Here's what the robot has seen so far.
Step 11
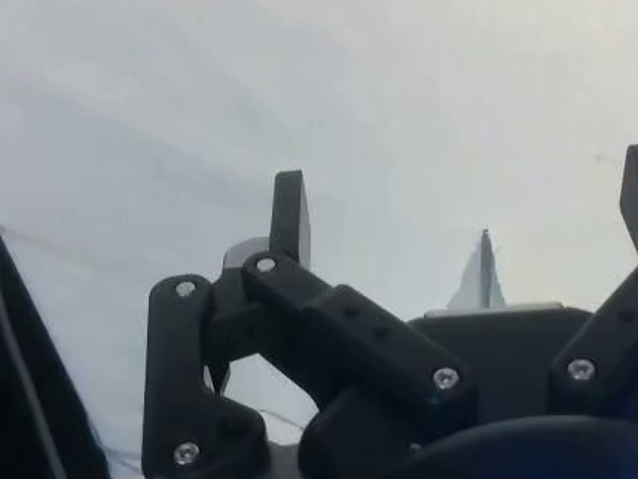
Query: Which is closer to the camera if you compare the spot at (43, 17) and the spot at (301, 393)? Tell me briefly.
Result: Pretty sure it's the spot at (43, 17).
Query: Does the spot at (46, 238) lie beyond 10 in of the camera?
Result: yes
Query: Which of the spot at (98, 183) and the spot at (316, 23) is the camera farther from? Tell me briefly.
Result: Looks like the spot at (98, 183).
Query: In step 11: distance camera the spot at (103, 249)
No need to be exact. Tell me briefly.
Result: That's 29 in.
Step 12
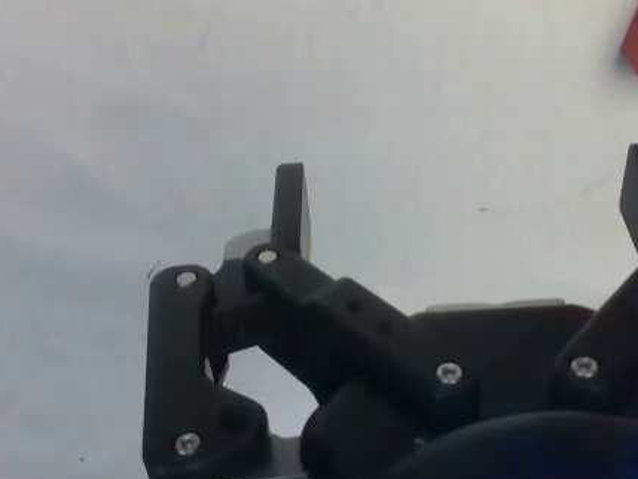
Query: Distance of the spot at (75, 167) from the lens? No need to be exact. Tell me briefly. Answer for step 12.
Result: Depth: 22 in.
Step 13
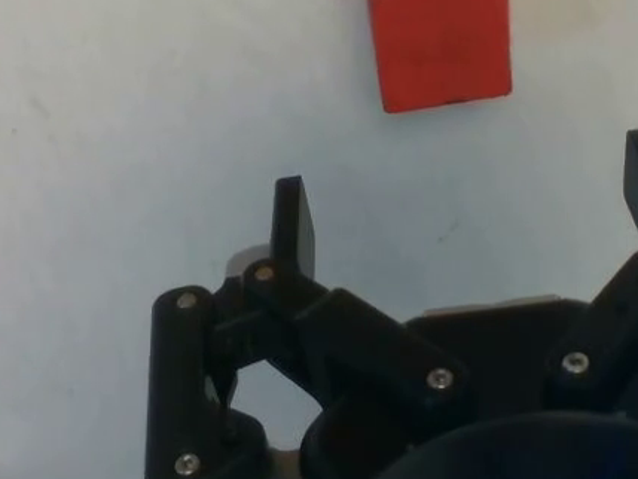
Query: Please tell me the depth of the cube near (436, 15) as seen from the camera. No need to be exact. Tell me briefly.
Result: Around 13 in.
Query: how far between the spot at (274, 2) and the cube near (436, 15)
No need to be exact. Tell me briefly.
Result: approx 3 in
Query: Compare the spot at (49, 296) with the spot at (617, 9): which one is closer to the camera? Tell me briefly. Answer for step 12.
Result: The spot at (617, 9), I think.
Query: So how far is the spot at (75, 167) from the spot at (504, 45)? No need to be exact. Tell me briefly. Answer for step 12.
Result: They're about 11 in apart.
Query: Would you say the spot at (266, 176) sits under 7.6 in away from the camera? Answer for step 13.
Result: no
